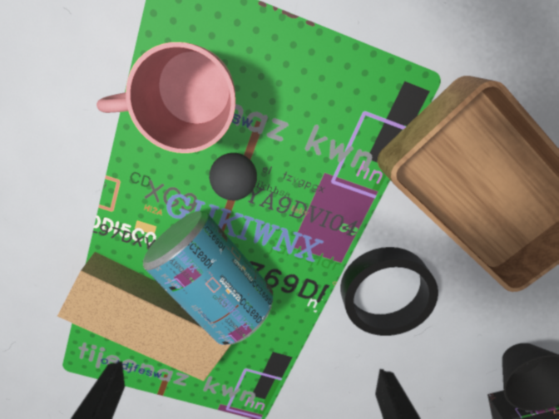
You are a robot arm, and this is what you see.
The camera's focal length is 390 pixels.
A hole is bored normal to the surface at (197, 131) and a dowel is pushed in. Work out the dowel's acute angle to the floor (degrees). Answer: 6 deg
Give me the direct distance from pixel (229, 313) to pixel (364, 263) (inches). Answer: 5.7in
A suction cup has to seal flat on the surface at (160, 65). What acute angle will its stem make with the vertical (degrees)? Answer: 83 deg
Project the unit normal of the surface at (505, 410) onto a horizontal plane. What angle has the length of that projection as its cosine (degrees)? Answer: 0 deg
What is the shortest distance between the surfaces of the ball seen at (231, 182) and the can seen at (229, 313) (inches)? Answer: 0.8in
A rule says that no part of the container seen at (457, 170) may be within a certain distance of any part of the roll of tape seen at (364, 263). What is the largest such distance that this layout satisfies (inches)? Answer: 1.5in
